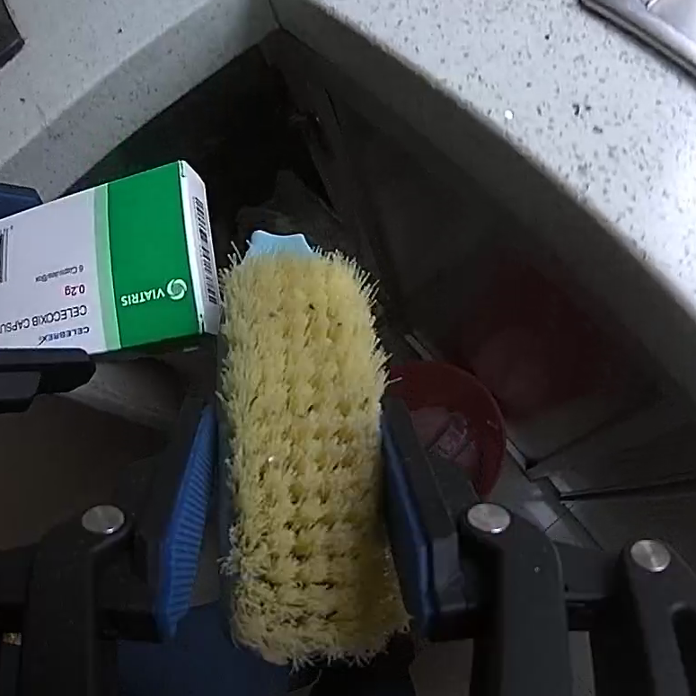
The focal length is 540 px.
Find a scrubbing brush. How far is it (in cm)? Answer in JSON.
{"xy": [302, 368], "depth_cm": 11.8}
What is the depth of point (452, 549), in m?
0.07
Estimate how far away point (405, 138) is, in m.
0.35
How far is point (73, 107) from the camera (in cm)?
28.4
